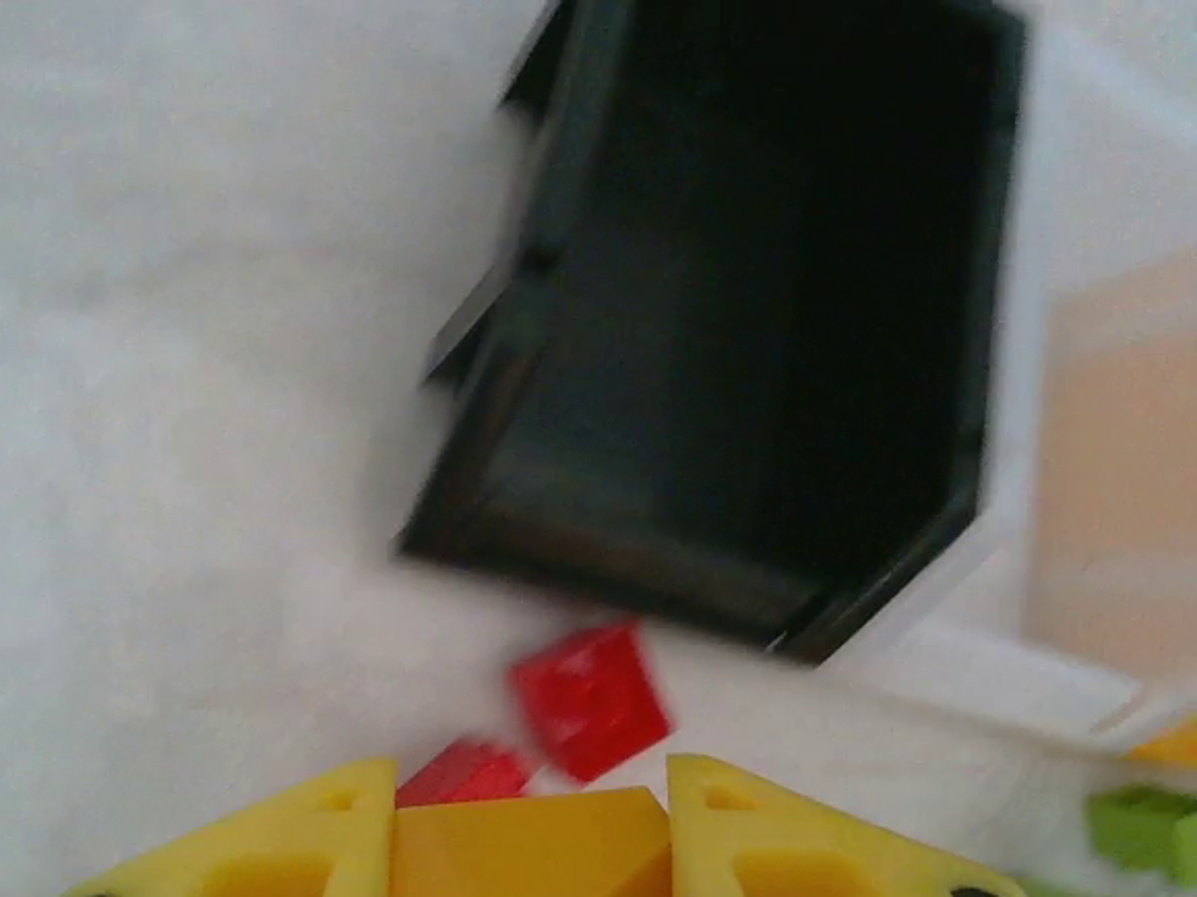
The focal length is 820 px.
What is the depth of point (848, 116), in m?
0.25
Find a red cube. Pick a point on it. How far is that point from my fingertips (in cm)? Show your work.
Where the fingertips would meet: at (530, 805), depth ≈ 9.3 cm
Red cube: at (592, 707), depth ≈ 20.6 cm
Ahead = object depth - fingertip depth = 20.6 - 9.3 = 11.3 cm
Right of the fingertips ≈ 1.7 cm
Down from the fingertips ≈ 1.8 cm
Total distance = √(ahead² + right² + down²) = √(11.3² + 1.7² + 1.8²) = 11.6 cm
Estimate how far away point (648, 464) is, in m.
0.24
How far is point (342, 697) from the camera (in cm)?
20.6
